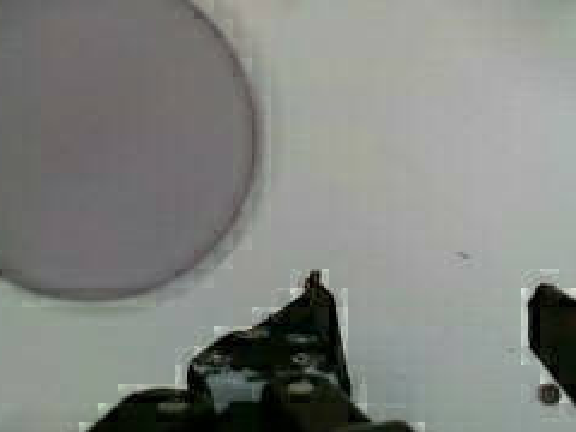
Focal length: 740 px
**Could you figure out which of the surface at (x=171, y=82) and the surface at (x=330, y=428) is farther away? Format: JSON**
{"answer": "surface at (x=171, y=82)"}

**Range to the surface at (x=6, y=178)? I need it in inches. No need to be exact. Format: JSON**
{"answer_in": 20}

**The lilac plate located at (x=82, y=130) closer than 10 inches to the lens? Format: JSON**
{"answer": false}

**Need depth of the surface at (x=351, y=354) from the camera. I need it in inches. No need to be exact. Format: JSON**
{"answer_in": 22}

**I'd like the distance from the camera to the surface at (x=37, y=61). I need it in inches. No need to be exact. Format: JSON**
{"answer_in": 20}

